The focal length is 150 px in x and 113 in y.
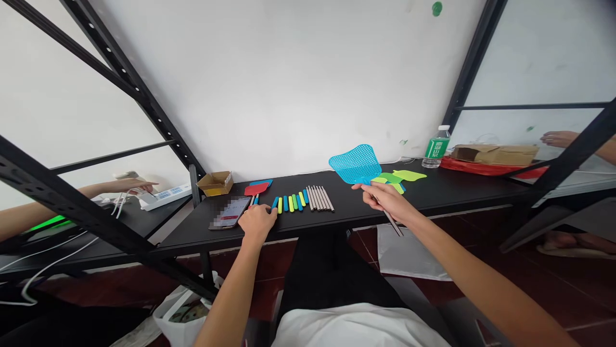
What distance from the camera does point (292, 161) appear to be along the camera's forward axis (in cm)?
72.2

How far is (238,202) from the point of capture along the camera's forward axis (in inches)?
21.72

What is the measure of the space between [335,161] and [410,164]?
0.579 meters

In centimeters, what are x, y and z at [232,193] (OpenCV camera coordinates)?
(-33.3, 11.1, 64.5)

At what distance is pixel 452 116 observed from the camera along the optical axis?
0.669 meters

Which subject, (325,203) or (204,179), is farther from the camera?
(204,179)

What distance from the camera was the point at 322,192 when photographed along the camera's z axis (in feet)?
1.839

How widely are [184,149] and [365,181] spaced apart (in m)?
0.722

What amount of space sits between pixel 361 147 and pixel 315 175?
415 millimetres

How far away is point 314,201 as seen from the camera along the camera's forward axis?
20.10 inches

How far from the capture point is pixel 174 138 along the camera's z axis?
59.3 cm

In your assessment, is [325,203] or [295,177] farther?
[295,177]

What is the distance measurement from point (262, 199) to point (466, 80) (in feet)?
3.139

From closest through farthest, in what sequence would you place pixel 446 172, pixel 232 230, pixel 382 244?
pixel 232 230 → pixel 446 172 → pixel 382 244

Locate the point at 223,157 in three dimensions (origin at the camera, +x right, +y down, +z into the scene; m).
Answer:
(-0.391, -0.098, 0.682)

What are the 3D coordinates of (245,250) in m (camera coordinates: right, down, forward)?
(-0.140, 0.215, 0.327)

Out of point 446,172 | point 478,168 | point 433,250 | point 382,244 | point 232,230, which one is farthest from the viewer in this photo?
point 382,244

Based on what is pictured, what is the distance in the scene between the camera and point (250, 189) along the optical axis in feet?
2.134

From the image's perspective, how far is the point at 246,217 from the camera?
0.401 metres

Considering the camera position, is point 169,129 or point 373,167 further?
point 169,129

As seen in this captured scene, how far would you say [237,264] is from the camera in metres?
0.310

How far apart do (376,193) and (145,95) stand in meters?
0.788

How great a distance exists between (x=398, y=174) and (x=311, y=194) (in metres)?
0.385
